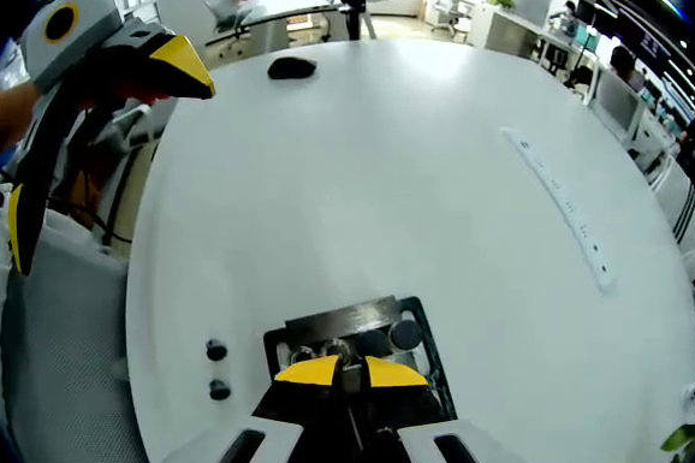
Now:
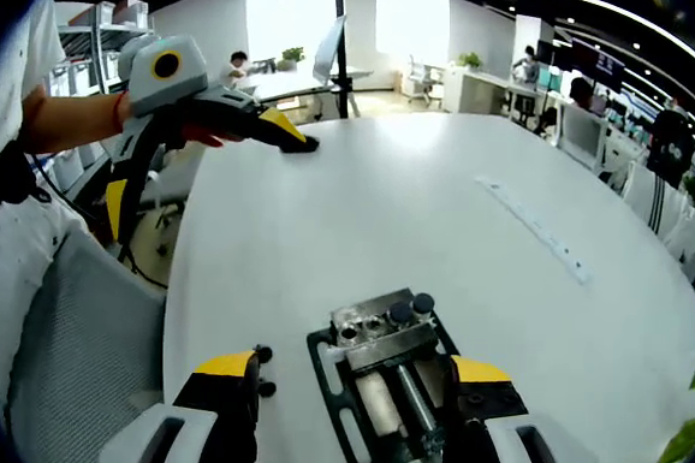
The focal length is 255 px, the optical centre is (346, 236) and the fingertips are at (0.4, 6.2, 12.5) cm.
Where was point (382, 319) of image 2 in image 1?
[348, 348]
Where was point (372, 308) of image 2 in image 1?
[339, 325]
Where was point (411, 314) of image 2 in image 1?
[388, 349]
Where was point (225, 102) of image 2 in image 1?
[130, 44]
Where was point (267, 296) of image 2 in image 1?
[236, 281]
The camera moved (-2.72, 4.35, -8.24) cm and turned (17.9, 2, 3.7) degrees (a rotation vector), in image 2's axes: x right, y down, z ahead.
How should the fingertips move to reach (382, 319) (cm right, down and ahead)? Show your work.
Same point in image 1: (348, 348)
Lens distortion: small
Without the rotation = (348, 348) rotated by (-17.9, -2, -3.7) degrees = (350, 462)
Parallax in y = 462 − 319 = 143 px
Pixels from centre = 462 − 236 = 226 px
Depth = (focal length × move down − pixels from centre × move ahead) ÷ parallax = (255 × 4.35 − 226 × (-8.24)) ÷ 143 = (1109.25 − (-1862.24)) ÷ 143 = 2971.49 ÷ 143 = 20.8 cm
Right of the camera ≈ 3.1 cm
Down from the camera ≈ 7.0 cm
From the fingertips = (right, down, depth) − fingertips = (3.1, 7.0, 20.8) − (0.4, 6.2, 12.5) = (2.7, 0.8, 8.3) cm
If I closed now, would that point be between the fingertips? no
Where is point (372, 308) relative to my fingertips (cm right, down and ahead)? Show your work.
Same point in image 1: (339, 325)
Lens distortion: small
Without the rotation = (339, 325) rotated by (-17.9, -2, -3.7) degrees = (338, 430)
Parallax in y = 430 − 308 = 122 px
Pixels from centre = 430 − 236 = 194 px
Depth = (focal length × move down − pixels from centre × move ahead) ÷ parallax = (255 × 4.35 − 194 × (-8.24)) ÷ 122 = (1109.25 − (-1598.56)) ÷ 122 = 2707.81 ÷ 122 = 22.2 cm
Right of the camera = (x − centre x) × depth ÷ focal length = (372 − 346) × 22.2 ÷ 255 = 2.3 cm
Down from the camera = (y − centre y) × depth ÷ focal length = (308 − 236) × 22.2 ÷ 255 = 6.3 cm
From the fingertips = (right, down, depth) − fingertips = (2.3, 6.3, 22.2) − (0.4, 6.2, 12.5) = (1.9, 0.1, 9.7) cm
If I closed now, would that point be between the fingertips? no
